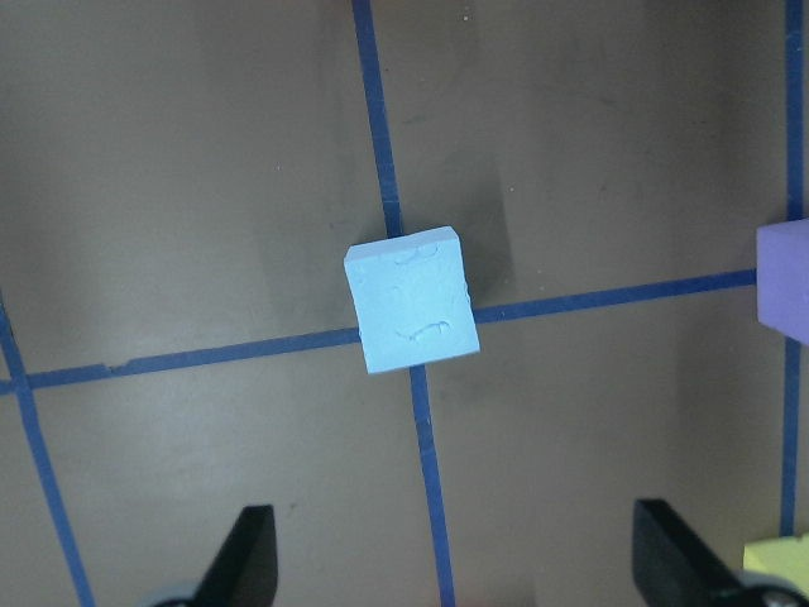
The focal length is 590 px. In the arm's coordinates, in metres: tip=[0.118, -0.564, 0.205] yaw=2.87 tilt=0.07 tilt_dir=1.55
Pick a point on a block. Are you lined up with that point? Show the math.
Block: pixel (406, 281)
Spot straight below the gripper: (425, 363)
Error right in the image ≈ -0.009 m
Error up in the image ≈ 0.043 m
Image right, in the arm's axes = (cos(yaw), sin(yaw)) = (cos(2.87), sin(2.87)) = (-0.963, 0.268)
Image up, in the arm's axes = (-sin(yaw), cos(yaw)) = (-0.268, -0.963)
Move = error right × image right + error up × image up = -0.009 × (-0.963, 0.268) + 0.043 × (-0.268, -0.963) = (-0.003, -0.044) m
New position = tip + move = (0.118, -0.564) + (-0.003, -0.044) = (0.115, -0.608) m
Length of the move = √((-0.003)² + (-0.044)²) = 0.044 m
Lined up (within 0.02 m)? 0.044 ≥ 0.02, so no
